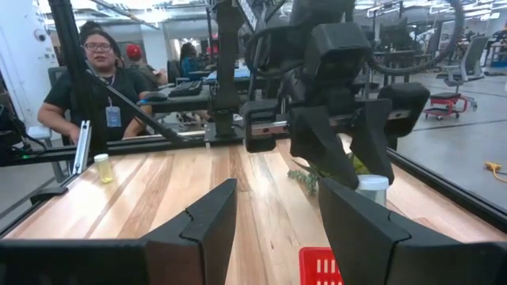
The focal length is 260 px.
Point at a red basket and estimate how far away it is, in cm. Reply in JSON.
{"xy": [319, 270], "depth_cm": 26.1}
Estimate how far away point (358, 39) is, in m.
0.222
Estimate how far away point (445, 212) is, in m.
0.400
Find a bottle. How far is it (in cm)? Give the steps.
Pixel: (374, 183)
Edges: (358, 187), (386, 191)
Apparent span = √((386 − 358)² + (191 − 187)²) = 28 px
True span ≈ 2.2 cm
Distance from the camera = focal length × true span ÷ apparent span = 260 × 2.2 ÷ 28 = 20.4 cm
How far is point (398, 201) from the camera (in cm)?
43.8
